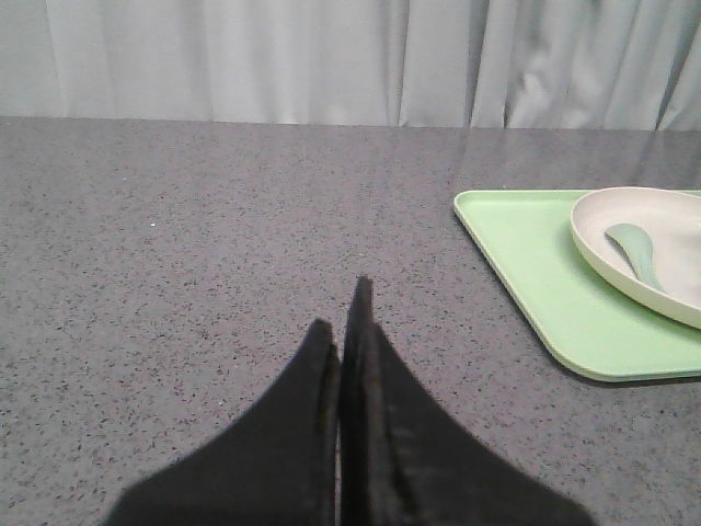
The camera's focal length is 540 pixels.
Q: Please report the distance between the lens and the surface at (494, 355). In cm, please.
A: 37.0
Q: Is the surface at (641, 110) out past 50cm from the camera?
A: yes
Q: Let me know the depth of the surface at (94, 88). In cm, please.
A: 68.4
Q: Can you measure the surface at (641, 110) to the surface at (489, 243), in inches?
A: 20.0
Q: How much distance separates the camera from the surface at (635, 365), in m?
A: 0.370
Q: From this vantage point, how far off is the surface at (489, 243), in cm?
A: 49.4
